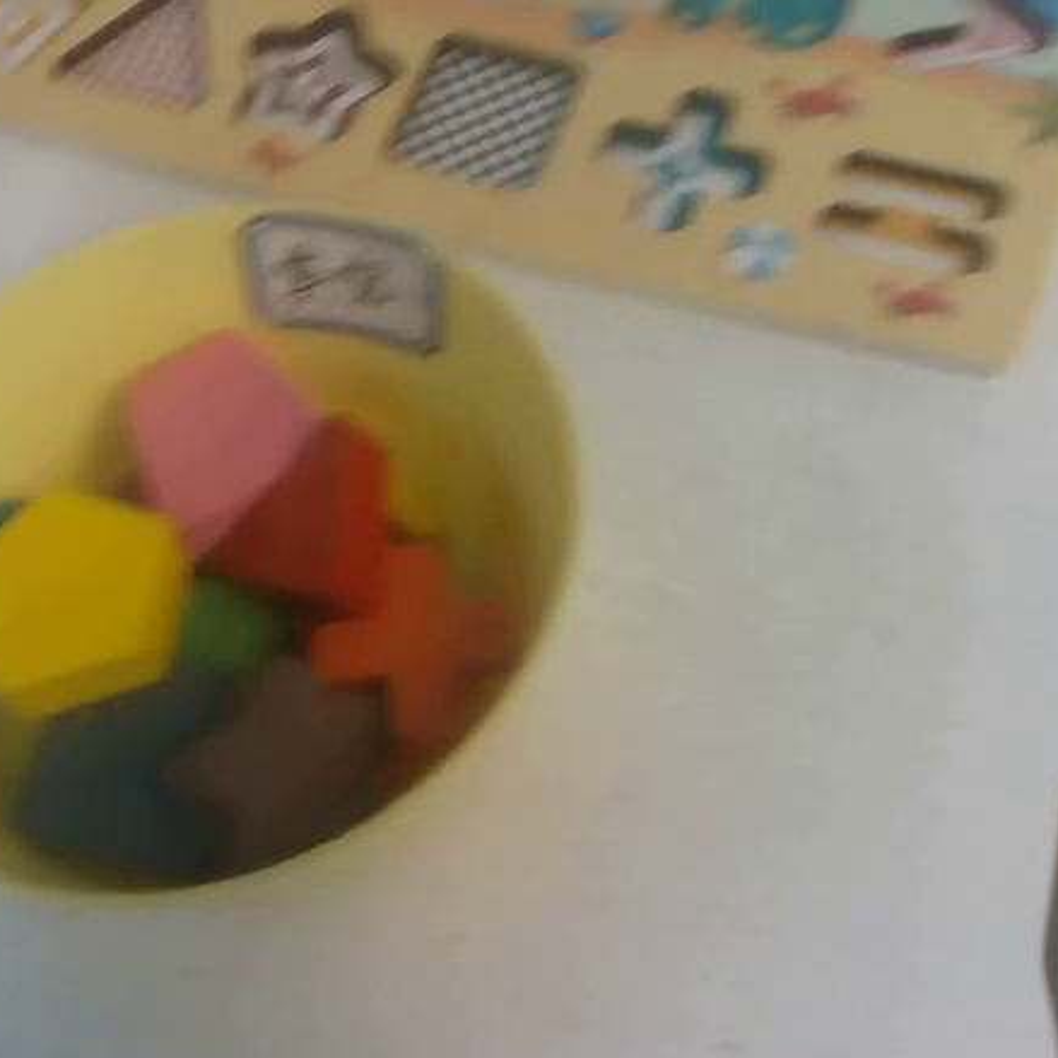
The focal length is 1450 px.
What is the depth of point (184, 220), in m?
0.256
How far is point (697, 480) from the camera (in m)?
0.286
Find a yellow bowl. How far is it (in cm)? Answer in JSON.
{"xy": [6, 413], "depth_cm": 25.7}
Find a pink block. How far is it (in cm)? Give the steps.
Position in the image: (220, 420)
Endpoints: (144, 494), (274, 365)
Span in the image = √((274 - 144)² + (494 - 365)²) = 183 px
True span ≈ 3.3 cm
Depth = focal length · true span / span in the image = 1450 · 3.3 / 183 = 26.1 cm
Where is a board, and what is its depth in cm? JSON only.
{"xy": [851, 167], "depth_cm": 31.1}
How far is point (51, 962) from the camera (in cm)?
25.0
